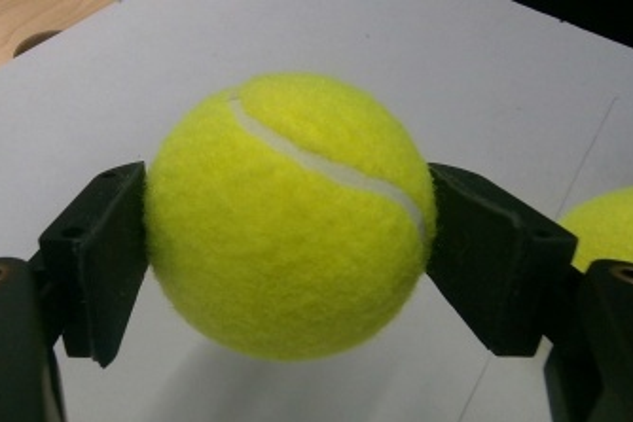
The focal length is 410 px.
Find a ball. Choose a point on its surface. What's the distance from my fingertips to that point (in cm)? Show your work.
Where the fingertips would meet: pixel (275, 209), depth ≈ 10.8 cm
Ball: pixel (290, 216), depth ≈ 6.3 cm
Forward = object depth - fingertip depth = 6.3 - 10.8 = -4.5 cm
Right of the fingertips ≈ 0.0 cm
Down from the fingertips ≈ 0.3 cm
Straight-line distance = sqrt(forward^2 + right^2 + down^2) = sqrt((-4.5)^2 + 0.0^2 + 0.3^2) = 4.5 cm
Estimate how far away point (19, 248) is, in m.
0.183
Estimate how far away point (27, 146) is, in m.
0.213
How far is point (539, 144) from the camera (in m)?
0.234
